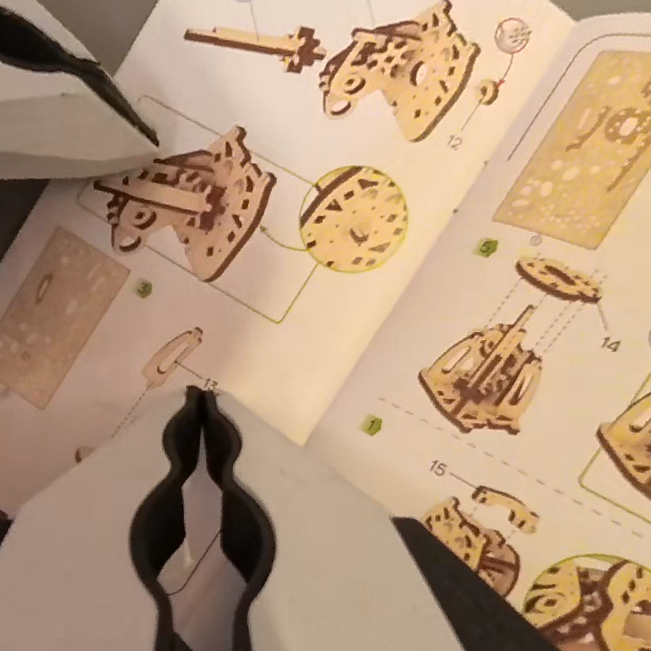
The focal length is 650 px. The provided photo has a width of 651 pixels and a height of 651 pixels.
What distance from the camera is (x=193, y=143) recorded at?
168 mm

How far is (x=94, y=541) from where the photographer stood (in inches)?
3.27

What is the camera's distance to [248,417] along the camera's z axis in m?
0.119

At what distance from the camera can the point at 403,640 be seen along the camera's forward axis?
7.3 centimetres

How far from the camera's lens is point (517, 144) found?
0.538 feet

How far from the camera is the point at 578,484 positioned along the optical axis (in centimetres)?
13.2

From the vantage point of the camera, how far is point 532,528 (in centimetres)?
13.2

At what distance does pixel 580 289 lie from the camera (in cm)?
14.8

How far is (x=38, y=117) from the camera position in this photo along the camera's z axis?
13.2 cm
